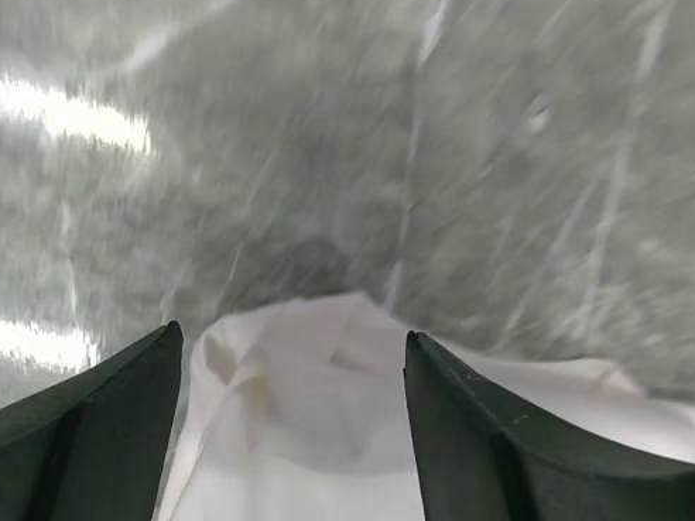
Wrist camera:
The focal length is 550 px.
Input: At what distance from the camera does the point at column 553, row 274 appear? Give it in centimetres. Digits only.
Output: 25.7
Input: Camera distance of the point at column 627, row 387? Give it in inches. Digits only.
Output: 11.1
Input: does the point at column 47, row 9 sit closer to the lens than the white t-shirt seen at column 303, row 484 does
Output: yes
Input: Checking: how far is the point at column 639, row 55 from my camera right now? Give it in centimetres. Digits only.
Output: 24.5
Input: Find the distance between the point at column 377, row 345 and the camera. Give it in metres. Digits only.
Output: 0.240
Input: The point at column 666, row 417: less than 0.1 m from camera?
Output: no
